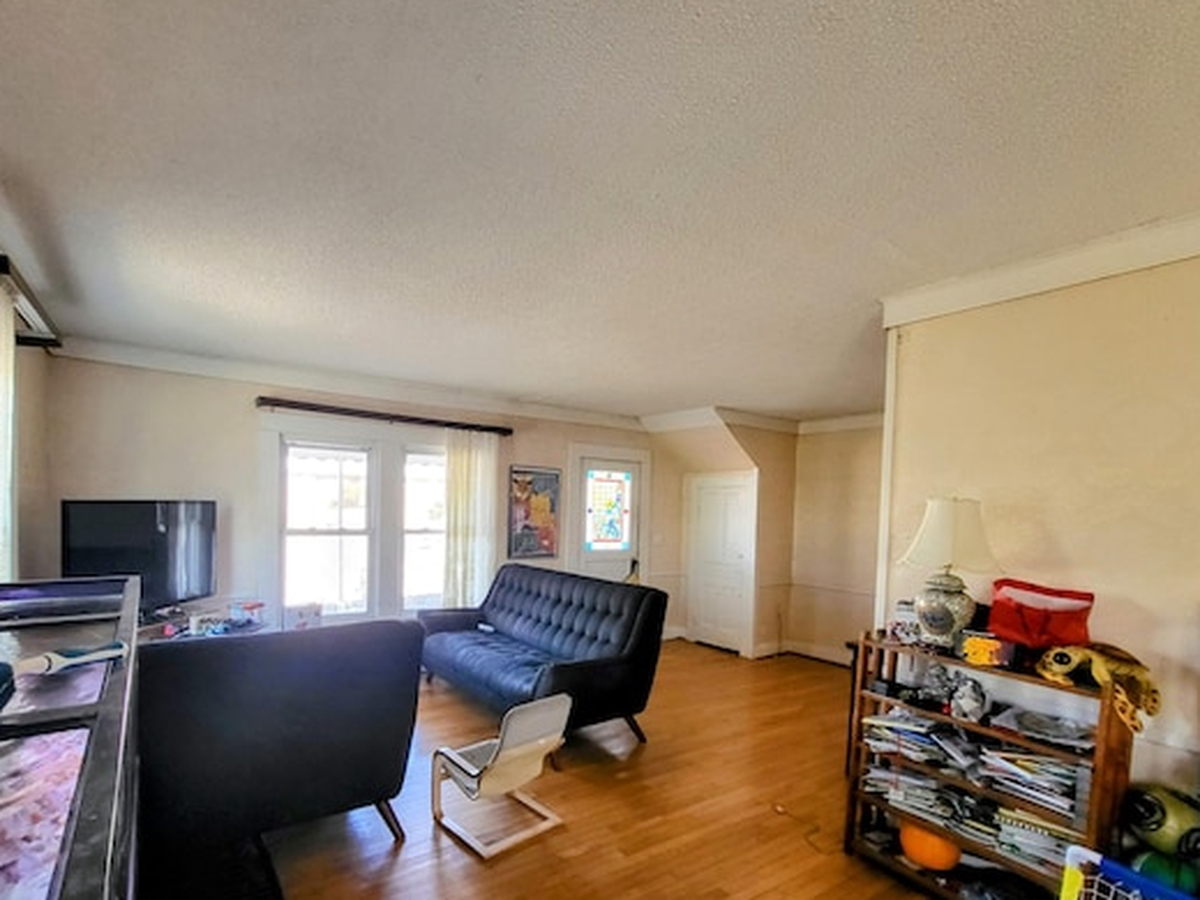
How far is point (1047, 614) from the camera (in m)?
1.867
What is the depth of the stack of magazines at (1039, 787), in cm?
181.2
